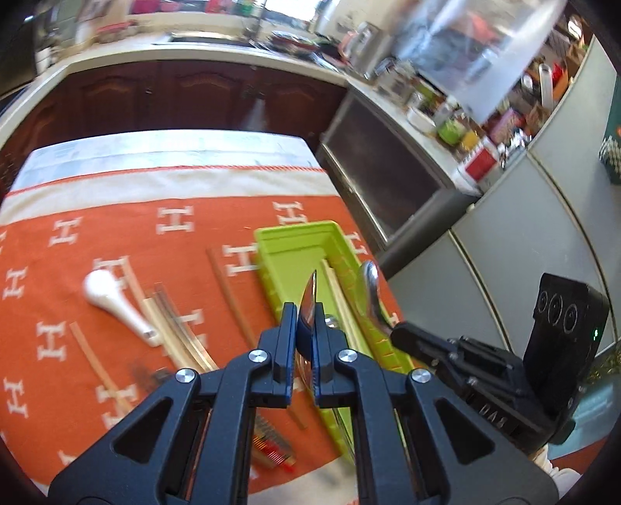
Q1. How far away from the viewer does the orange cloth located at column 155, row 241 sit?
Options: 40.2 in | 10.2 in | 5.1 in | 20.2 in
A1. 10.2 in

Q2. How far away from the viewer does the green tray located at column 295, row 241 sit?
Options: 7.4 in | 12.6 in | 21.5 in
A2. 12.6 in

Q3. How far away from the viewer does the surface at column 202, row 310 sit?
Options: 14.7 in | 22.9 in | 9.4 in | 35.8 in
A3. 9.4 in

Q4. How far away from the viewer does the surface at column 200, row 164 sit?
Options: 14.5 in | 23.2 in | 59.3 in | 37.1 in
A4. 14.5 in

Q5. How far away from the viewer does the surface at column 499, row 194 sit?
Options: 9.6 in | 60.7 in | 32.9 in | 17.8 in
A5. 17.8 in

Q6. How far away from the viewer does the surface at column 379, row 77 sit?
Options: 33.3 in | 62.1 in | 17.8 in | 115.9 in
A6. 33.3 in

